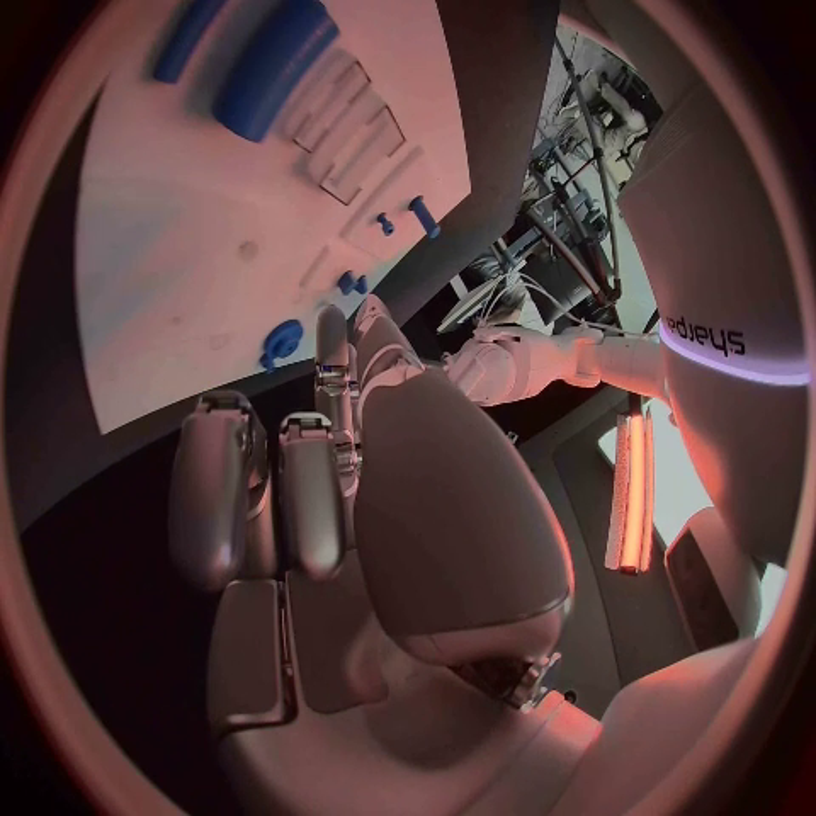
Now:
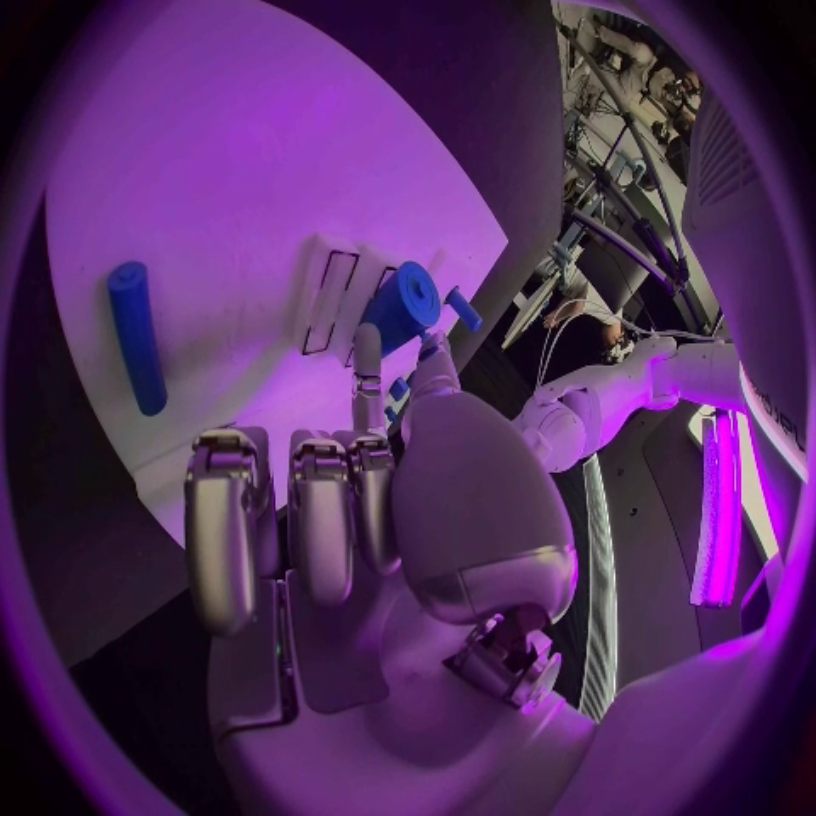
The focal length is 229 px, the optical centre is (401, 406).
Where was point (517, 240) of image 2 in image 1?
[476, 201]
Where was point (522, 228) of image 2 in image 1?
[482, 193]
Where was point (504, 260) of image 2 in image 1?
[461, 213]
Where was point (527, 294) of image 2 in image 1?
[468, 287]
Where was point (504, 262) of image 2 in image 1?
[461, 215]
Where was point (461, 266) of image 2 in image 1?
[430, 180]
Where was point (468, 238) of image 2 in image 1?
[441, 158]
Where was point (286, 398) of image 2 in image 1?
[253, 202]
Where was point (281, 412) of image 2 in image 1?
[242, 218]
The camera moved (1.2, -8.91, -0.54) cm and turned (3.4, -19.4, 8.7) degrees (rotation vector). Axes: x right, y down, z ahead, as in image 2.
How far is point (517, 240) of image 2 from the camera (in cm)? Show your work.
Match in image 1: (476, 201)
Lens distortion: too large to triangulate
Depth by eye ≈ 29.2 cm
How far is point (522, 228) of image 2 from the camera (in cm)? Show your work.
Match in image 1: (482, 193)
Lens distortion: too large to triangulate
Depth by eye ≈ 27.4 cm
